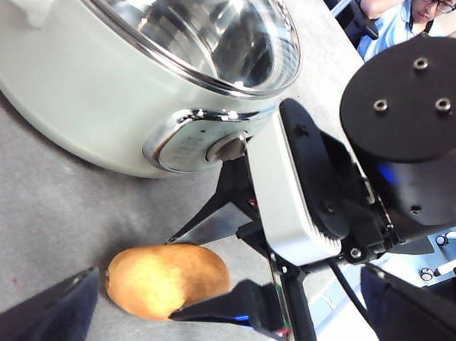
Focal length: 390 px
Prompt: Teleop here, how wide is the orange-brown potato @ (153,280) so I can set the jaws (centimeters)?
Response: about 4.5 centimeters

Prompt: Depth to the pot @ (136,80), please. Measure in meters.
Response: about 0.243 meters

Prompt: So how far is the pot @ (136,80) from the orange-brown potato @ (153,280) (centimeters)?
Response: about 12.8 centimeters

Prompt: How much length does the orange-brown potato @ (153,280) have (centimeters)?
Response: about 8.5 centimeters

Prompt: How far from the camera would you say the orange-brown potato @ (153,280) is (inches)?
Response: about 10.0 inches

